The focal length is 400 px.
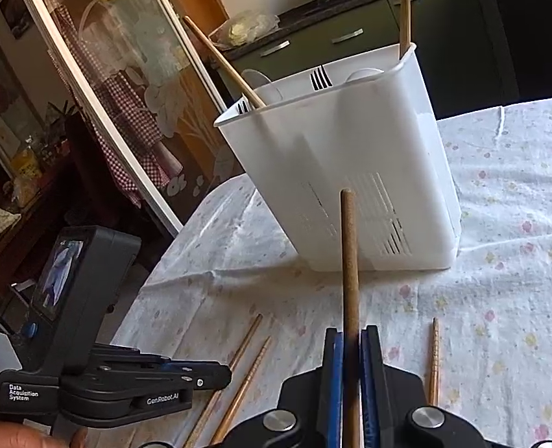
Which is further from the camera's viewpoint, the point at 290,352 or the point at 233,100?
the point at 233,100

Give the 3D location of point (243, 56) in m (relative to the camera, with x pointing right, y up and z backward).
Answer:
(-0.176, 0.794, -1.787)

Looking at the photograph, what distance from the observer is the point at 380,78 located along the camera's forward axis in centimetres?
19.9

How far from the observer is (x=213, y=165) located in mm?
1674

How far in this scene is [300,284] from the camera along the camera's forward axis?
0.351 meters

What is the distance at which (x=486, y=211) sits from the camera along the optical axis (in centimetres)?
30.0

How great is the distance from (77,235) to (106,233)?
3.6cm

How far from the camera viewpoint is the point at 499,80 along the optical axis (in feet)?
5.324

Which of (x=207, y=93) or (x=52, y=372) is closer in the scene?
(x=52, y=372)

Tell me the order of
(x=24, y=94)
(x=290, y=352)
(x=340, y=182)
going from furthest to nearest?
1. (x=24, y=94)
2. (x=290, y=352)
3. (x=340, y=182)

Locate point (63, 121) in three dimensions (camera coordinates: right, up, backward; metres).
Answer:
(-1.513, 0.718, -2.461)

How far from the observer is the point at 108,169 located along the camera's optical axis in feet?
5.604

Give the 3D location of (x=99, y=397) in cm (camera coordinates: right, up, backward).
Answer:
(-9.2, -8.4, -17.4)

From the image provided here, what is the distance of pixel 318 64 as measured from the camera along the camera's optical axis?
1764mm

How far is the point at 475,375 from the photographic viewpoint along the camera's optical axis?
0.202m

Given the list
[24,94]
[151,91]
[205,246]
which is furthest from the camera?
[24,94]

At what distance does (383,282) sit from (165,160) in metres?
1.257

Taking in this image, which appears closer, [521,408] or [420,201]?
[521,408]

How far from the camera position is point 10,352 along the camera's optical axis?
0.170 m

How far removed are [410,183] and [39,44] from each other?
3.153 metres

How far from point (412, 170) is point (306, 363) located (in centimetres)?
15.4

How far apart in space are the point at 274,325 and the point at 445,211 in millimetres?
166

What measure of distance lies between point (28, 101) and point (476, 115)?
132.68 inches
